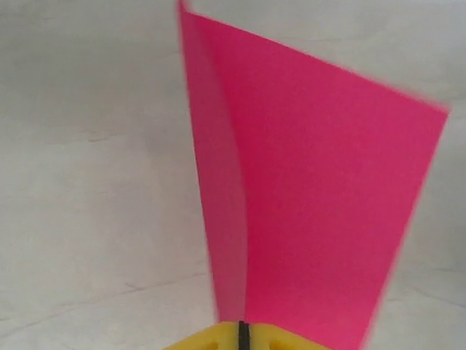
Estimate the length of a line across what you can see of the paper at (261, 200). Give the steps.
True span: about 16.0 cm
Edge pixels: (219, 317), (313, 58)
Apparent span = sqrt((313 - 219)^2 + (317 - 58)^2) = 276 px
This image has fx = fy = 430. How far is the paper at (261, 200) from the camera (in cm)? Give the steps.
Depth = focal length * true span / apparent span = 430 * 16.0 / 276 = 24.9 cm
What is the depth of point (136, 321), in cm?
22.1
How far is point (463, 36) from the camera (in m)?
0.28
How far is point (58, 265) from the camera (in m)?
0.21
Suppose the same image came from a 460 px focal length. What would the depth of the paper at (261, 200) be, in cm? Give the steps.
Depth = focal length * true span / apparent span = 460 * 16.0 / 276 = 26.7 cm
